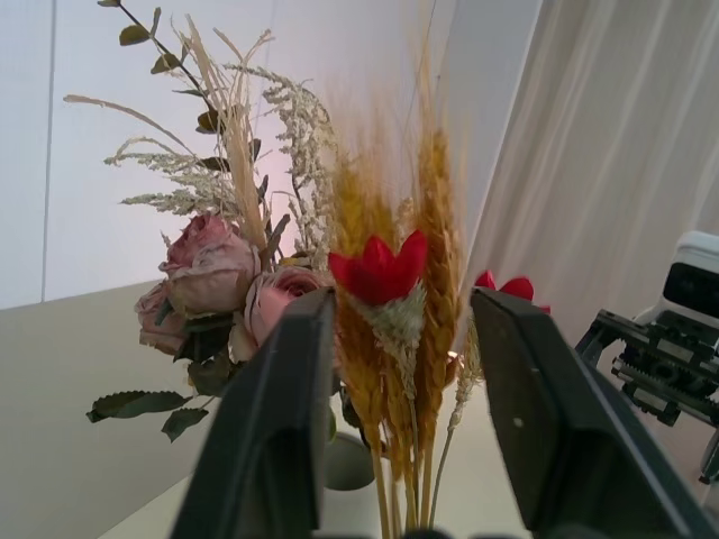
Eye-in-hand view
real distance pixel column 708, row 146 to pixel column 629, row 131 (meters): 0.195
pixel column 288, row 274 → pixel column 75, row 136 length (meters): 0.567
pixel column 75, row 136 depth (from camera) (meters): 0.583
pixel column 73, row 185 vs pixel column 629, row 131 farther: pixel column 629, row 131
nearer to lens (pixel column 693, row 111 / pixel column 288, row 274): pixel column 288, row 274
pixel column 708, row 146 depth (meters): 1.185
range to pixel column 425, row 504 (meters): 0.124
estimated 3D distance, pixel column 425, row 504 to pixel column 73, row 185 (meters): 0.658
